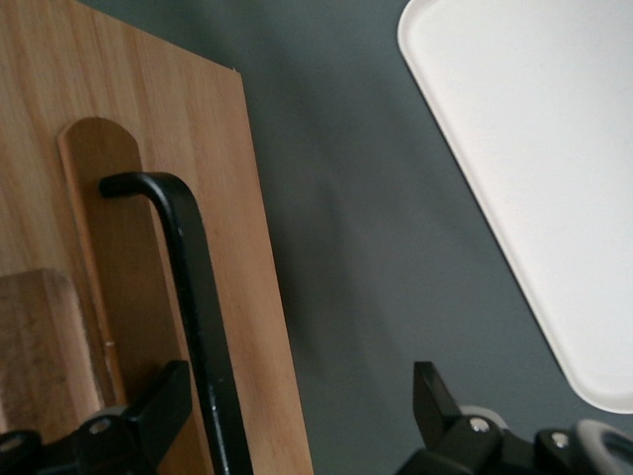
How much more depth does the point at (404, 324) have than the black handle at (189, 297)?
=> 25.1 centimeters
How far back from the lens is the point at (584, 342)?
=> 31.9 centimeters
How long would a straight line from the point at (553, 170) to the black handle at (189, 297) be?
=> 30.4 centimeters
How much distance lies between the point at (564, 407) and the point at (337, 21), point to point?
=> 40.9 centimeters
